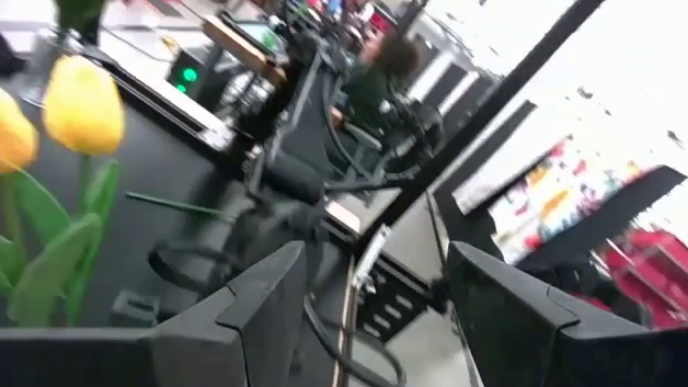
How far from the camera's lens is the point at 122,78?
0.78 meters

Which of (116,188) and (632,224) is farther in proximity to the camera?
(632,224)

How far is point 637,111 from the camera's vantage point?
3.79 metres

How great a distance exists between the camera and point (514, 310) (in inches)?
2.73

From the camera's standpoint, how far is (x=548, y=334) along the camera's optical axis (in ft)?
0.20

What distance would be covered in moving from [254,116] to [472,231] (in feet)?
10.42

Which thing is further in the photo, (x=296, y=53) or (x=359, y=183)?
(x=359, y=183)

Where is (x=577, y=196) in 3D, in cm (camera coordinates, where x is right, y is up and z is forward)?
(173.0, -2.4, 258.4)

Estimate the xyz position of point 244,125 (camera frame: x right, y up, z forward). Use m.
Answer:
(-0.214, 0.146, 0.767)

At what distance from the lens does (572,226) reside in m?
2.51

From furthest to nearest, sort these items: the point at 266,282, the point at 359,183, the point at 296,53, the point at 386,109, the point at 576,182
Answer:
the point at 576,182, the point at 386,109, the point at 359,183, the point at 296,53, the point at 266,282

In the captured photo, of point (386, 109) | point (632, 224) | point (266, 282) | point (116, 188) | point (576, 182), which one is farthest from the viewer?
point (576, 182)

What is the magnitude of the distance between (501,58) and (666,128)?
2.14 meters

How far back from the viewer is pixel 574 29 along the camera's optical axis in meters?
0.61

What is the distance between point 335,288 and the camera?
2.308 feet

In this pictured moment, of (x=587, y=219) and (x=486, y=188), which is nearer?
(x=587, y=219)

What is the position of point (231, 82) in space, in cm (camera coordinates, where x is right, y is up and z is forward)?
(-75.4, 74.2, 239.0)

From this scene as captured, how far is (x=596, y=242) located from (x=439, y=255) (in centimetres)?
154.9

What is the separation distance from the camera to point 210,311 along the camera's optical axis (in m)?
0.07

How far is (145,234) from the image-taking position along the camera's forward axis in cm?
52.2

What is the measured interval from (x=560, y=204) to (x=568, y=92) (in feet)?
7.27

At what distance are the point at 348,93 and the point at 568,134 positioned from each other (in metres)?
2.38

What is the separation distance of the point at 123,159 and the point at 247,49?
124.4 cm
